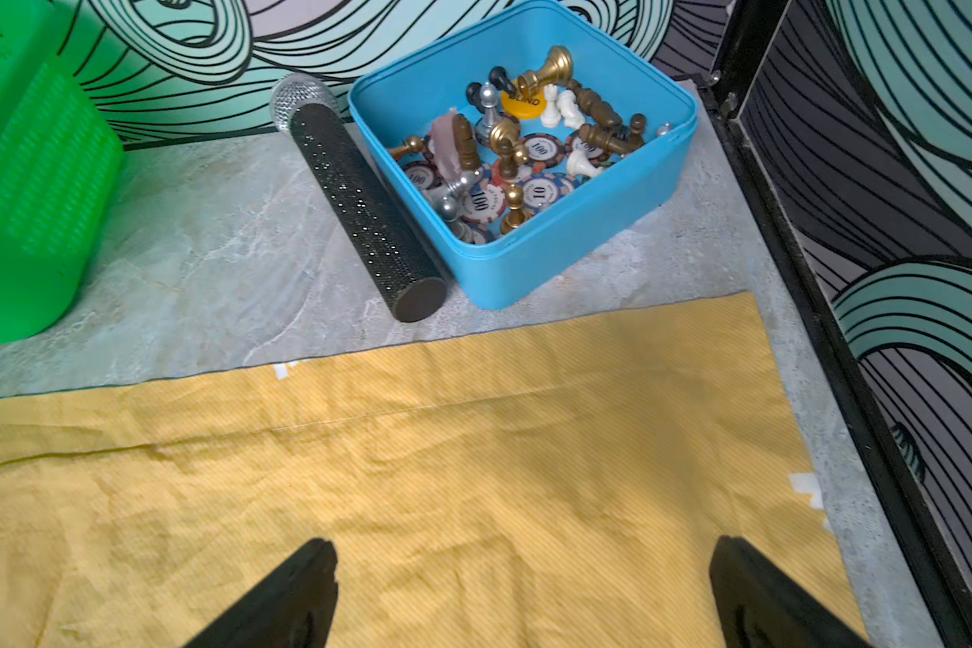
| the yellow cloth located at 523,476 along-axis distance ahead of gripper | 10 centimetres |
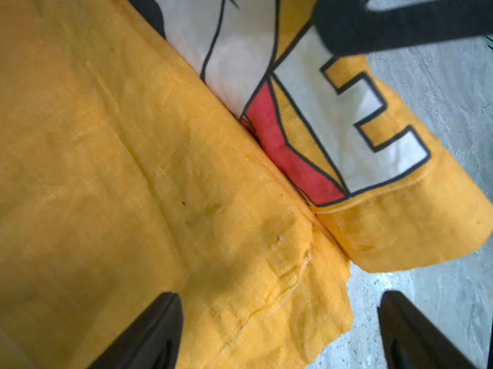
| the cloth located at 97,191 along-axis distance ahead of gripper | 4 centimetres |
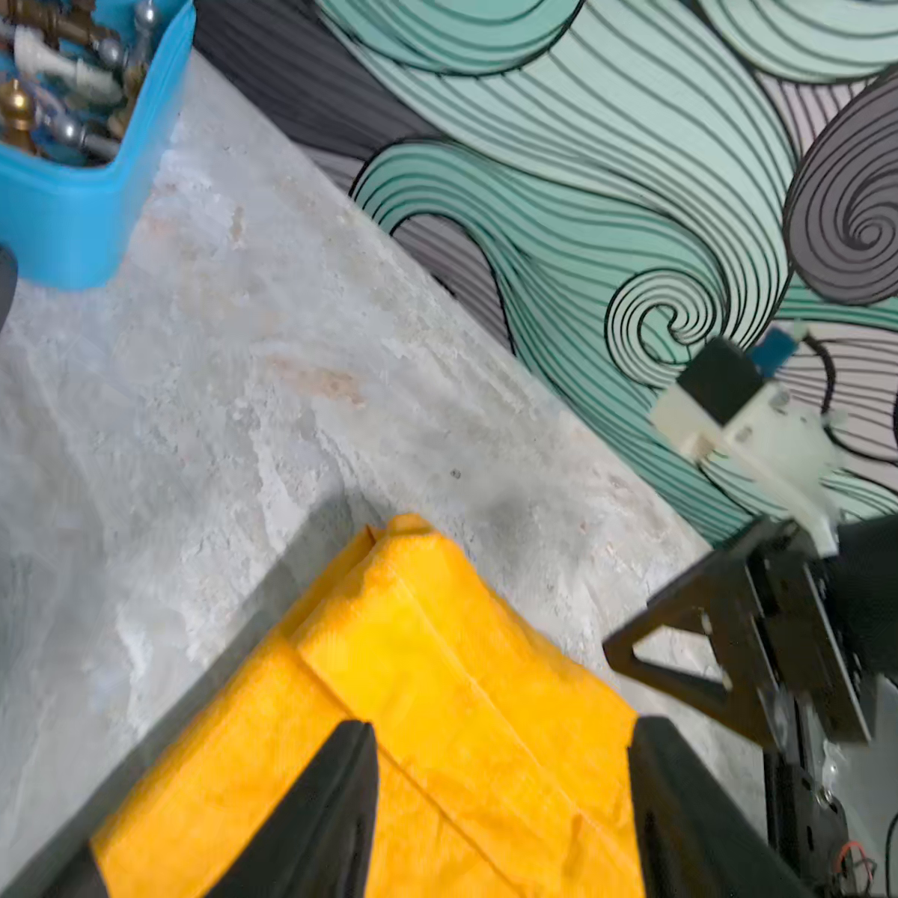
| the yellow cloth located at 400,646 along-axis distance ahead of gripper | 11 centimetres |
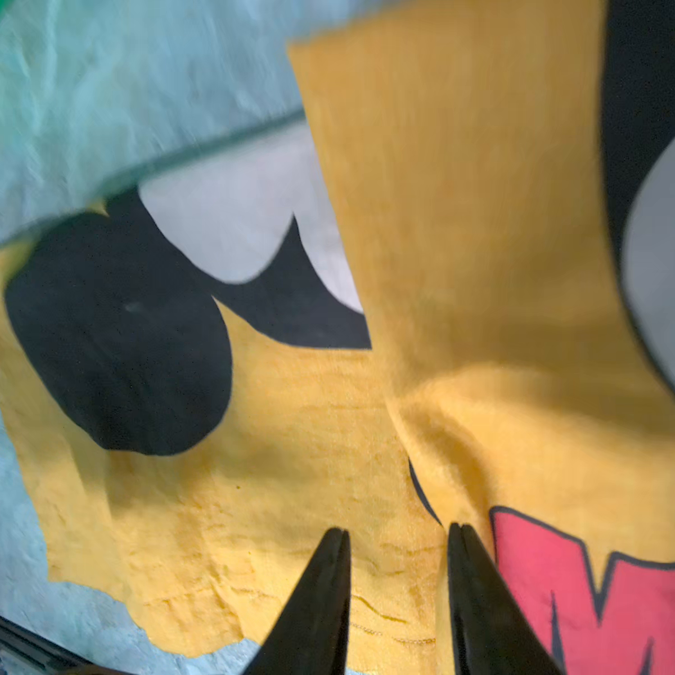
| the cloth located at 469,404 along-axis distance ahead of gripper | 5 centimetres |
